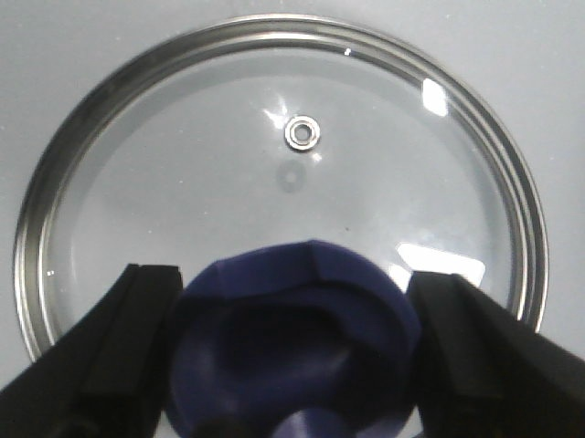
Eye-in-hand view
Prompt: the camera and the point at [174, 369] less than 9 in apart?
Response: Yes.

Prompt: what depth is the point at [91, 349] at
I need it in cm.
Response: 7.8 cm.

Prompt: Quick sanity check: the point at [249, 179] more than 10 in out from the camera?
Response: No.

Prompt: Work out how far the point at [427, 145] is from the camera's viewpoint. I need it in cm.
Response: 15.0 cm.

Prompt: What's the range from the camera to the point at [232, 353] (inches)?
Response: 3.8 in.

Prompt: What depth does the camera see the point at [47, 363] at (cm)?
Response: 7.3 cm.

